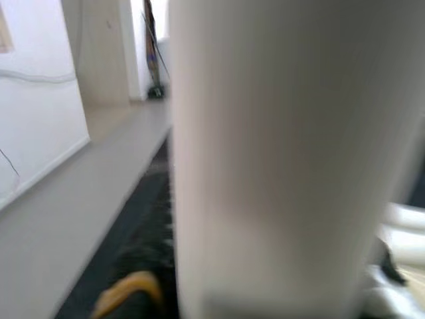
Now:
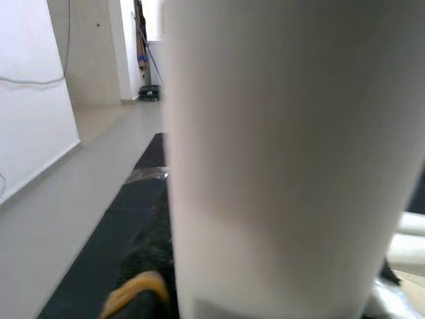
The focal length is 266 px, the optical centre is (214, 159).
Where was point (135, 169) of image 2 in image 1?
[152, 164]
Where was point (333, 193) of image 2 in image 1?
out of view
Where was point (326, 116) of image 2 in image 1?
out of view
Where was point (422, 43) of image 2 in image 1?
out of view
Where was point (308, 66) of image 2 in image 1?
out of view
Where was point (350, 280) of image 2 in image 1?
out of view
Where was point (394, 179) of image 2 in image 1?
out of view
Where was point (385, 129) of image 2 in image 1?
out of view
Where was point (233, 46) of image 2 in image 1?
out of view
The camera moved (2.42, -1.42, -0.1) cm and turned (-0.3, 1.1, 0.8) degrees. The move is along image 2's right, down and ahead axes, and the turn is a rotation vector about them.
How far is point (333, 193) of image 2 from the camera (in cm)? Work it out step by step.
Same point in image 1: out of view, so can't triangulate
Depth by eye ≈ 5.0 cm
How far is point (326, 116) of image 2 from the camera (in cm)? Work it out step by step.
Same point in image 1: out of view, so can't triangulate
Depth by eye ≈ 4.5 cm
